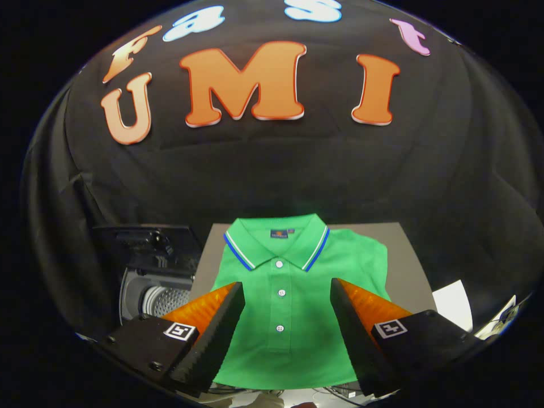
how far away is the table at 408,266 from the camera in this shot
Measure in centimeters. Digits only.

22

How far is the washing machine at 156,283 from the table at 408,266 (centimeters)? Digits only.

68

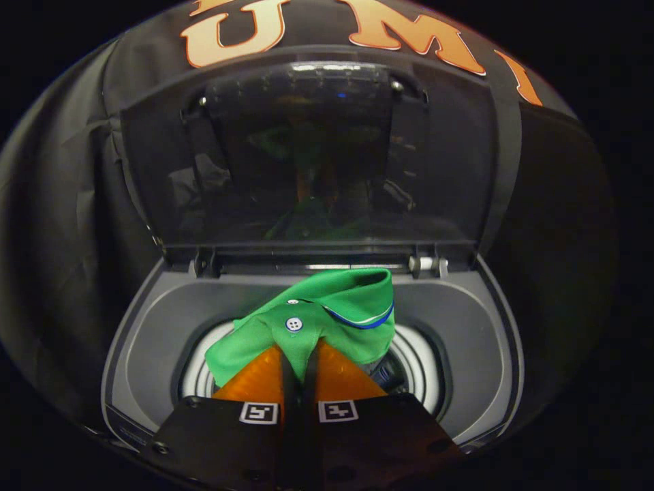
how far away is the spot at pixel 349,217 from the camera in this shot
Measure in centimeters. Digits only.

22

How far is the spot at pixel 125,206 from the spot at pixel 349,217 (centimeters)? Digits only.

61

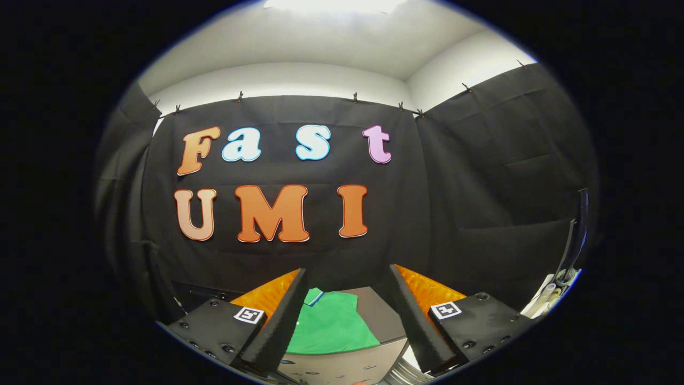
how far away is the washing machine at 380,315 from the camera in this shot
Measure in centimeters. Digits only.

34

How far is the washing machine at 380,315 from the spot at pixel 482,200 (centimeters)? Digits only.

82

